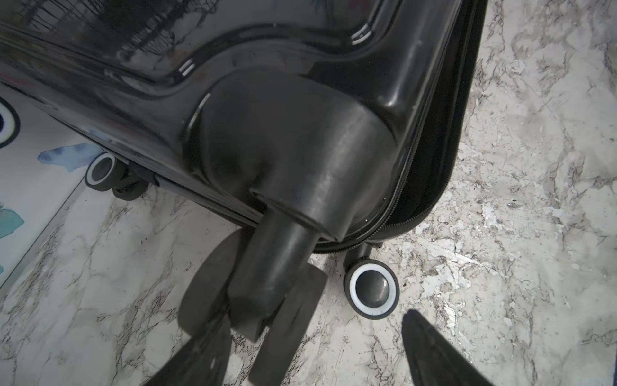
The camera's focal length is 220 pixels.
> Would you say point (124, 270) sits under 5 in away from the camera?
no
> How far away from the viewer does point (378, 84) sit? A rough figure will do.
around 3 in
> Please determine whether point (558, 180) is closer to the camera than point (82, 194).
yes
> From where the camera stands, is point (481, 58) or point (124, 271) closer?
point (124, 271)
